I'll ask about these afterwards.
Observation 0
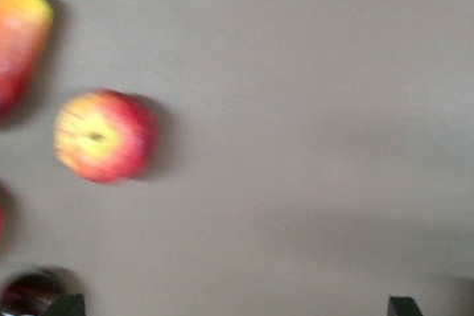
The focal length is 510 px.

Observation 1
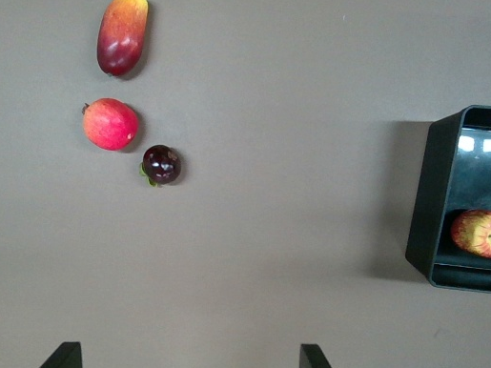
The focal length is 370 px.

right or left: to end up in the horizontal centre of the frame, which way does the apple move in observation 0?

Right

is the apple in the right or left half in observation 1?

Right

